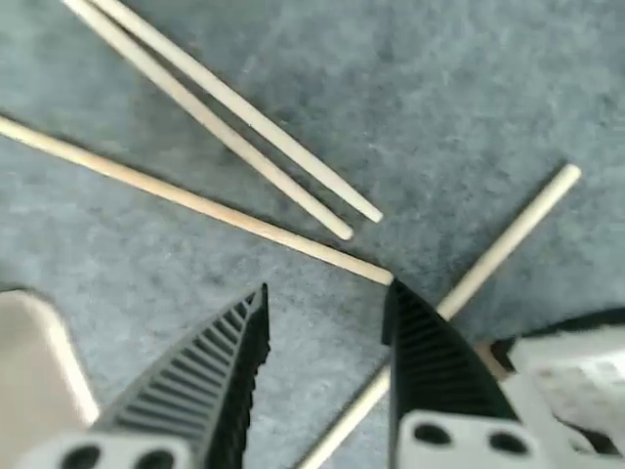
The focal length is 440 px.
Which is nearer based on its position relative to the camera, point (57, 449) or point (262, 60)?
point (57, 449)

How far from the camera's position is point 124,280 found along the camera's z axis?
0.189 m

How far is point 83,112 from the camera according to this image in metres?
0.168

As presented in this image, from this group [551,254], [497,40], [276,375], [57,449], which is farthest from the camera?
[276,375]

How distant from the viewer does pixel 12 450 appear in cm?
16.5

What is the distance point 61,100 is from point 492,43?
0.156m

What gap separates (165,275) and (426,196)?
111 millimetres

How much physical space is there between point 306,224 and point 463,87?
0.243 ft

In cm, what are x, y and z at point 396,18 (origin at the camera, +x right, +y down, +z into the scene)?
(2.8, -7.2, 14.7)

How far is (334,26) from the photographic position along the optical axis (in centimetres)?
15.0

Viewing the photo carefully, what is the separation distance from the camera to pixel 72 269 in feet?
0.622

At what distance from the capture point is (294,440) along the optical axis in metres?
0.208

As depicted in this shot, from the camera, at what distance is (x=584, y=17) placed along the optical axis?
140 mm

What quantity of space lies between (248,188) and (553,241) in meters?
0.116

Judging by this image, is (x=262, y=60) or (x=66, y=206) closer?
(x=262, y=60)

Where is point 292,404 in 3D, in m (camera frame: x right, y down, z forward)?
(-0.009, 0.077, 0.201)

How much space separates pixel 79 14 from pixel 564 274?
0.202m

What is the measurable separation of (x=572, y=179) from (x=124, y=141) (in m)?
0.164

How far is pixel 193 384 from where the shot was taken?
90 mm

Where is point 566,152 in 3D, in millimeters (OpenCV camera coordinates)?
(89, -29, 154)

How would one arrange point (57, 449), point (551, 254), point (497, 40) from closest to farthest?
point (57, 449), point (497, 40), point (551, 254)

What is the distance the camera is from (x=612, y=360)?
161mm

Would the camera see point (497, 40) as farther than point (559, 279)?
No
